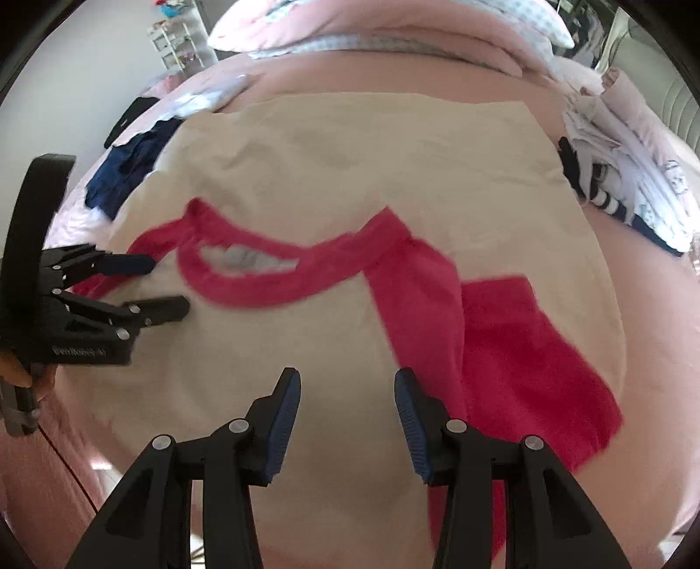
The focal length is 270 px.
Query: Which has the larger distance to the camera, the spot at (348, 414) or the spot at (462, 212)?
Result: spot at (462, 212)
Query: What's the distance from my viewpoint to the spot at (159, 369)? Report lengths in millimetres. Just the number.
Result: 148
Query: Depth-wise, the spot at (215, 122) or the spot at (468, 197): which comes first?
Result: spot at (468, 197)
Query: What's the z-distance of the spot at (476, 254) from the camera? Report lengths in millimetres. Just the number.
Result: 157
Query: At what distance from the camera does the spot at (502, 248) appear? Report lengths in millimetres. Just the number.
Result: 156
